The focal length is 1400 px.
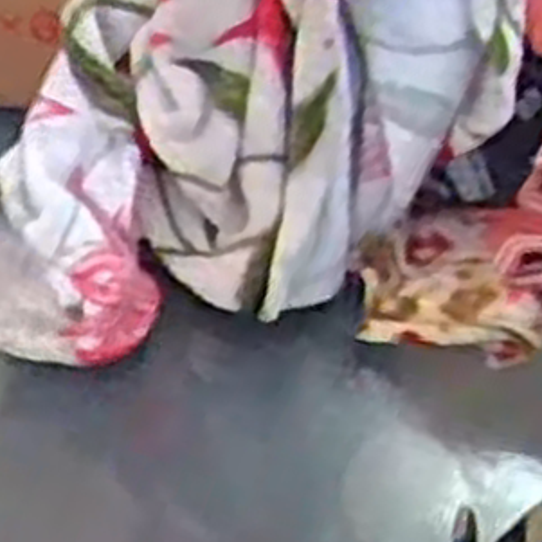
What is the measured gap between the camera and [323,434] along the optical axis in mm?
608

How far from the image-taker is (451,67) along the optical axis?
24.26 inches

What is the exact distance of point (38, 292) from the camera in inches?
24.19

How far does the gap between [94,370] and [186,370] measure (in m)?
0.040

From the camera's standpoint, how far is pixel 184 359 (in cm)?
61.0

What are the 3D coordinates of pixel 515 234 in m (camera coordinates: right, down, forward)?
(0.103, -0.016, 0.610)

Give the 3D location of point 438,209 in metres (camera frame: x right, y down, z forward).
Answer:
(0.077, -0.028, 0.658)

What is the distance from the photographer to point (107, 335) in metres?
0.596

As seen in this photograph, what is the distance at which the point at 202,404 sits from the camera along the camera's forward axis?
1.972 feet

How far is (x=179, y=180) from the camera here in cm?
61.7

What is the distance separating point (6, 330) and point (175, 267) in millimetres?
85

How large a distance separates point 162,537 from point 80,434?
5.7 centimetres

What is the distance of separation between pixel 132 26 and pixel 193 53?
1.35 inches

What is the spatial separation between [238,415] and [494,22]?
0.202 m

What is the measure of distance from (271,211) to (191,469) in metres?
0.117

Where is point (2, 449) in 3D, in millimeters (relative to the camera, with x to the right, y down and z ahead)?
(-110, 73, 572)

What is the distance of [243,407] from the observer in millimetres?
604

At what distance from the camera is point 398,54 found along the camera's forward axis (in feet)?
2.029
